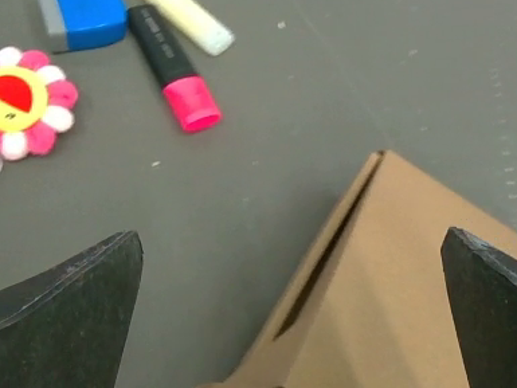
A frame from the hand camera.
Prompt: If x were measured leftward from the right edge, which of the flower toy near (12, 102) and the image centre would have the higher x, the centre or the object?
Response: the object

Prompt: If the gripper swept sideways toward the flower toy, which of its sides, left or right, would the gripper reach last, as seen from the camera?
Response: left

